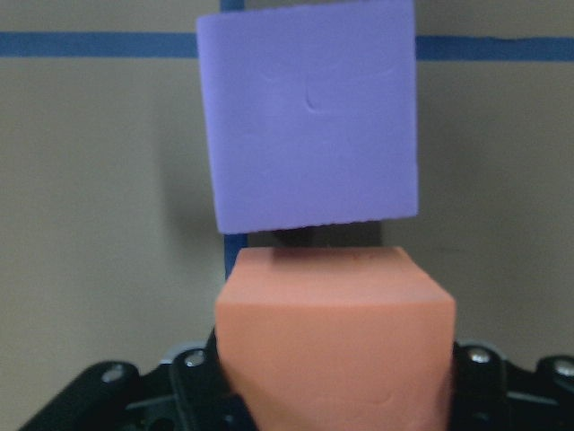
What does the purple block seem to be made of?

It seems to be made of foam.

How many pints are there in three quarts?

Six pints.

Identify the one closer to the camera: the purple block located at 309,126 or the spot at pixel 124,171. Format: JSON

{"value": "purple block located at 309,126"}

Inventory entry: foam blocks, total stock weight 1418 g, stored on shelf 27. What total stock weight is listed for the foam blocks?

The listed total stock weight is 1418 g.

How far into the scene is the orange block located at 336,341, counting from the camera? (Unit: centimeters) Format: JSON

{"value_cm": 11.4}

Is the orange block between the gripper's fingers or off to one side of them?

The orange block is between the gripper's fingers.

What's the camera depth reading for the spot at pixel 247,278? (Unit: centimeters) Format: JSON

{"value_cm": 13.0}

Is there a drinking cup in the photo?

No, there isn't.

